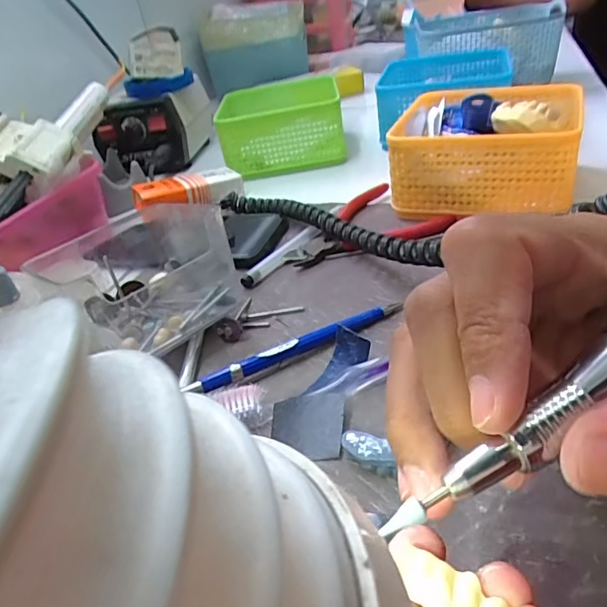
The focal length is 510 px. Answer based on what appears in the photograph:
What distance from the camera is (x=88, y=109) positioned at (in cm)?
46.9

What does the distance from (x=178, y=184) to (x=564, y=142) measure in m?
0.31

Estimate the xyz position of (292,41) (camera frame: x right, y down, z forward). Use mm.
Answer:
(-16, -399, 779)

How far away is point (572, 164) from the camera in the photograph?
33.7 cm

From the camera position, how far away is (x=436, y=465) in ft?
0.42

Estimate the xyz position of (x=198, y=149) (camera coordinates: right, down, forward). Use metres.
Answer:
(-0.135, -0.200, 0.664)

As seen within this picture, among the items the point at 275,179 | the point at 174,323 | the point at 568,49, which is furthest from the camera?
the point at 568,49

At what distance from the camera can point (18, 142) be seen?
0.40 m

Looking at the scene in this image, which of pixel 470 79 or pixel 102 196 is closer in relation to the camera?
pixel 102 196

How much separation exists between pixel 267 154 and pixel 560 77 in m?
0.41

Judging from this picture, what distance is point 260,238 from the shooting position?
44.6 cm

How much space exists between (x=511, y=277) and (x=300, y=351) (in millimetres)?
176

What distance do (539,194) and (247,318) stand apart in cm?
21.7

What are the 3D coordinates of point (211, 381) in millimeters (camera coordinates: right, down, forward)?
(-47, 40, 265)

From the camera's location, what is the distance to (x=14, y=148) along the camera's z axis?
1.299 ft

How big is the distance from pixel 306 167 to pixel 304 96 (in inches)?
5.16

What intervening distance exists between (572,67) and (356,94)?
0.28 meters

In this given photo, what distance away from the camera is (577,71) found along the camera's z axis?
66.9 centimetres

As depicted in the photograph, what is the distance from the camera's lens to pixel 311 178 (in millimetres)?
541

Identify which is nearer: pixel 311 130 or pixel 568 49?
pixel 311 130

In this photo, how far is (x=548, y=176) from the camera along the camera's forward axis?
0.34 metres

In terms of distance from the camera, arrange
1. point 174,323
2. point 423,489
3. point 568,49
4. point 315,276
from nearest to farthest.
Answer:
point 423,489 < point 174,323 < point 315,276 < point 568,49

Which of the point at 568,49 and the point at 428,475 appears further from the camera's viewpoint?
the point at 568,49
